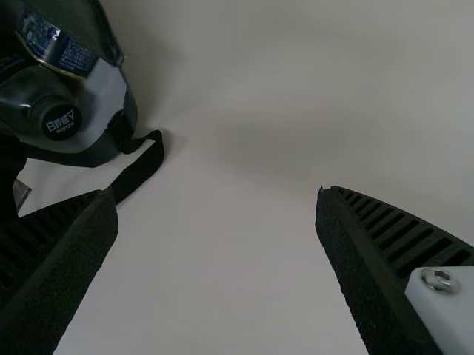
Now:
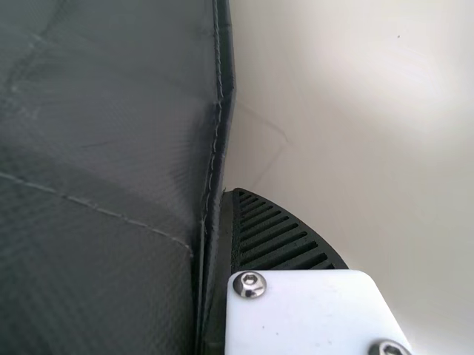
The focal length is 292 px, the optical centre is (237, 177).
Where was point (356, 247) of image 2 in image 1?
[176, 88]
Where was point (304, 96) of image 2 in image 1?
[145, 36]
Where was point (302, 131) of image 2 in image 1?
[147, 50]
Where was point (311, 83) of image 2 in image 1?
[148, 29]
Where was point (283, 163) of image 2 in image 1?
[140, 66]
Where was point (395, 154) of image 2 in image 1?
[185, 51]
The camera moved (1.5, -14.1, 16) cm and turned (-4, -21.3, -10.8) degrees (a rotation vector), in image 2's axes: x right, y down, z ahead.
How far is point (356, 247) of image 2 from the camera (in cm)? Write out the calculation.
Match in image 1: (176, 88)
Lens distortion: small
Without the rotation = (176, 88) rotated by (4, 21.3, 10.8) degrees = (305, 65)
Parallax in y = 65 - 247 = -182 px
Pixels from centre = 65 - 177 = -112 px
Depth = (focal length * move down - pixels from centre * move ahead) / parallax = (292 * (-14.1) - (-112) * 16) / (-182) = (-4117.2 - (-1792)) / (-182) = -2325.2 / (-182) = 12.8 cm
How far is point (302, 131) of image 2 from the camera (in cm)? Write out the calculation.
Match in image 1: (147, 50)
Lens distortion: small
Without the rotation = (147, 50) rotated by (4, 21.3, 10.8) degrees = (284, 24)
Parallax in y = 24 - 131 = -107 px
Pixels from centre = 24 - 177 = -153 px
Depth = (focal length * move down - pixels from centre * move ahead) / parallax = (292 * (-14.1) - (-153) * 16) / (-107) = (-4117.2 - (-2448)) / (-107) = -1669.2 / (-107) = 15.6 cm
